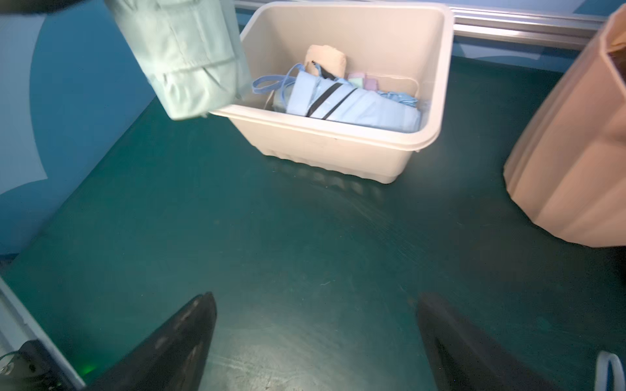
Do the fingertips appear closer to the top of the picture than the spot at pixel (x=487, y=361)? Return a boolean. True.
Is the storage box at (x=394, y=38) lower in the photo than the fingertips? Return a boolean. False.
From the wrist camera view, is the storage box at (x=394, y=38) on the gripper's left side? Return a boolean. False
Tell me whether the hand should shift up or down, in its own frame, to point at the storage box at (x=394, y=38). Move up.
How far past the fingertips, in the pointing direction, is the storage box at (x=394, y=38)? Something like 325 mm.
